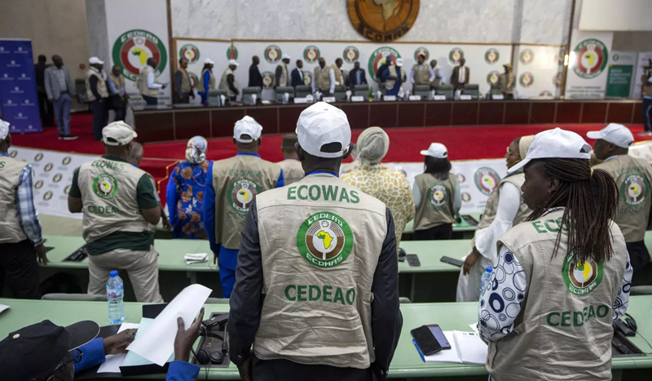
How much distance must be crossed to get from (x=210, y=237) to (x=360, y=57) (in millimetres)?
10826

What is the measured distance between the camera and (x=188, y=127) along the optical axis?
9.59m

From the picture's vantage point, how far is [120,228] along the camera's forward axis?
2.92 meters

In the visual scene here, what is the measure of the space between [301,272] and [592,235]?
90 centimetres

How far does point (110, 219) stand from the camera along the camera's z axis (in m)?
2.88

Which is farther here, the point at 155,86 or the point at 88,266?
the point at 155,86

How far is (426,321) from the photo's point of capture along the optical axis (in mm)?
2309

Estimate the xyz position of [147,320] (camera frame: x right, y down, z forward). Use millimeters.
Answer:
(-786, 572, 2176)

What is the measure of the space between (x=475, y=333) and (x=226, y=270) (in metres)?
1.60

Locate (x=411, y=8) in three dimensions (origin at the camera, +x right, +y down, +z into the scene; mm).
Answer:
(2300, -4862, 13188)

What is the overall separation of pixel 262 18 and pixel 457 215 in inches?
362

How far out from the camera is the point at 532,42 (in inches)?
542

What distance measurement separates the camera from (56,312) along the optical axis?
2.34 m

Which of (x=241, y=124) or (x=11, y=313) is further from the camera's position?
(x=241, y=124)

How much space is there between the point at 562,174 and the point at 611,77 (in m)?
15.2

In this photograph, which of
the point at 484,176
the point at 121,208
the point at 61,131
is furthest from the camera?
the point at 61,131

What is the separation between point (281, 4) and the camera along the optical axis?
12172 mm

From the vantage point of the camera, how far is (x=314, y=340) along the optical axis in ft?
4.91

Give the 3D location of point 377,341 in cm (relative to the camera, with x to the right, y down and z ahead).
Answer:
(16, 48, 156)

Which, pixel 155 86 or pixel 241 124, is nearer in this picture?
pixel 241 124

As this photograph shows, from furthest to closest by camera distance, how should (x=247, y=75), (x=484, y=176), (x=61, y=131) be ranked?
(x=247, y=75)
(x=61, y=131)
(x=484, y=176)

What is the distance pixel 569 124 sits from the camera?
12.6m

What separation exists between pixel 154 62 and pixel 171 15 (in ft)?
6.00
